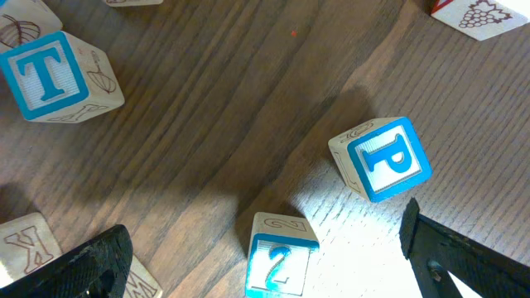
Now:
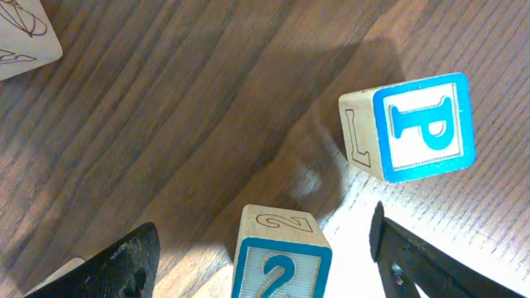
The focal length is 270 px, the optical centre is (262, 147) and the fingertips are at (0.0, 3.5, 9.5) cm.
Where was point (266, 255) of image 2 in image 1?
[271, 246]
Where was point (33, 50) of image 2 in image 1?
[108, 102]
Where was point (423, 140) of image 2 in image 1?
[390, 168]
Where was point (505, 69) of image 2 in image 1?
[455, 106]
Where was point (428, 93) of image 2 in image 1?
[385, 135]
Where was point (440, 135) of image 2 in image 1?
[402, 161]
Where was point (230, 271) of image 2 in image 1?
[244, 265]
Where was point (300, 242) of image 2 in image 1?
[295, 237]
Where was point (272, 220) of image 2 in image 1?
[276, 223]
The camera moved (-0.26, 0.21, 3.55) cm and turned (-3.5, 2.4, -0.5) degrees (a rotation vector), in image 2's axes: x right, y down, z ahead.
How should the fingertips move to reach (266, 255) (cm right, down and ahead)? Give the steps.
Match in image 1: (271, 246)
Lens distortion: small
With the camera's turn undone = (271, 246) rotated by (3.5, -2.4, 0.5) degrees = (259, 228)
Parallax in y = 228 - 255 = -27 px
Pixels from centre = 228 - 147 = 81 px
Depth = (focal length · move down - pixels from centre · move ahead) / parallax = (270 · 0.21 - 81 · 3.55) / (-27) = (56.7 - 287.55) / (-27) = -230.85 / (-27) = 8.5 cm
Right of the camera = (x - centre x) · depth / focal length = (266 - 262) · 8.5 / 270 = 0.1 cm
Down from the camera = (y - centre y) · depth / focal length = (255 - 147) · 8.5 / 270 = 3.4 cm
From the fingertips = (right, down, depth) - fingertips = (0.1, 3.4, 8.5) - (0.0, 3.5, 9.5) = (0.1, -0.1, -1.0) cm
Is that point where the fingertips would close? yes
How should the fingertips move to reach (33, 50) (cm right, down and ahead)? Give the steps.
Match in image 1: (108, 102)
Lens distortion: small
With the camera's turn undone = (108, 102) rotated by (3.5, -2.4, 0.5) degrees = (91, 82)
Parallax in x = 91 - 33 = 58 px
Pixels from centre = 91 - 262 = -171 px
Depth = (focal length · move right - pixels from centre · move ahead) / parallax = (270 · (-0.26) - (-171) · 3.55) / 58 = (-70.2 - (-607.05)) / 58 = 536.85 / 58 = 9.3 cm
Right of the camera ≈ -8.0 cm
Down from the camera ≈ -3.4 cm
From the fingertips = (right, down, depth) - fingertips = (-8.0, -3.4, 9.3) - (0.0, 3.5, 9.5) = (-8.0, -6.9, -0.2) cm
Is that point where the fingertips would close? no
